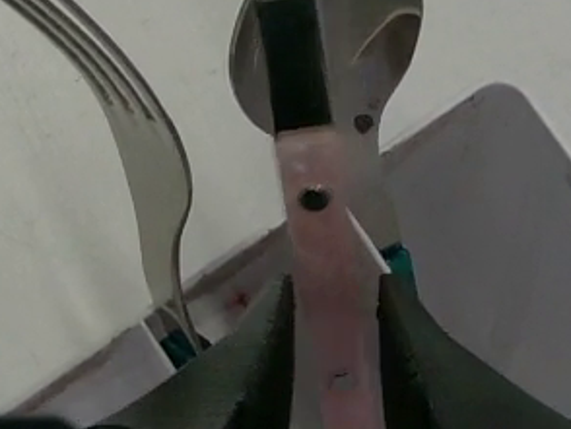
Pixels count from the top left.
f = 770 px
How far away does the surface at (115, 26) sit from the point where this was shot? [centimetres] 31 cm
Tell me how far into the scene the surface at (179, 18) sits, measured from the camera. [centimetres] 32 cm
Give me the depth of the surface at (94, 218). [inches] 11 in
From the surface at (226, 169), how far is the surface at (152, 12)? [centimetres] 7 cm
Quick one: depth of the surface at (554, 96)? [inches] 14 in
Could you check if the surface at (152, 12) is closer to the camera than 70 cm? Yes
